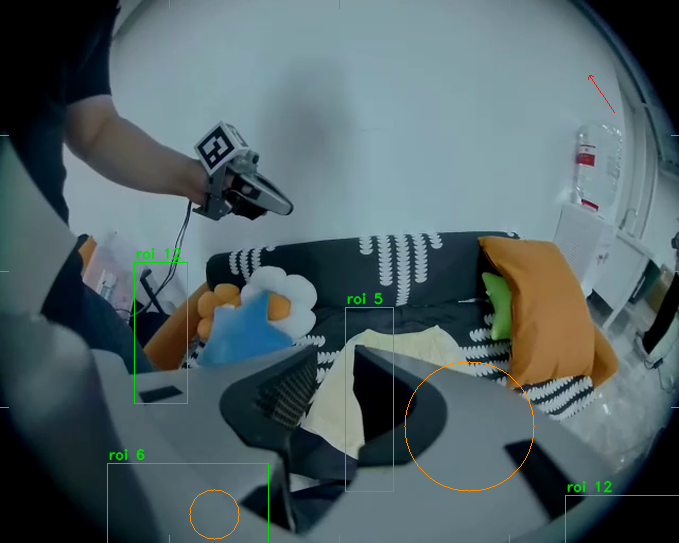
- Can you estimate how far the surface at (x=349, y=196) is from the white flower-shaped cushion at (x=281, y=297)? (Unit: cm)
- about 46.1 cm
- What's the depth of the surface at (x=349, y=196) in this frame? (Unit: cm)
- about 54.4 cm
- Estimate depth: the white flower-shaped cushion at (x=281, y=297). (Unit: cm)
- about 61.0 cm
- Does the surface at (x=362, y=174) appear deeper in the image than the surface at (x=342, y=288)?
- no
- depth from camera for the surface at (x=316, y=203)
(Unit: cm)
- about 56.6 cm
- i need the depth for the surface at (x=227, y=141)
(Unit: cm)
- about 17.0 cm
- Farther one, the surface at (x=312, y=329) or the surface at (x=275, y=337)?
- the surface at (x=312, y=329)
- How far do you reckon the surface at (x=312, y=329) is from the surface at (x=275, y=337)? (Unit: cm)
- about 16.1 cm
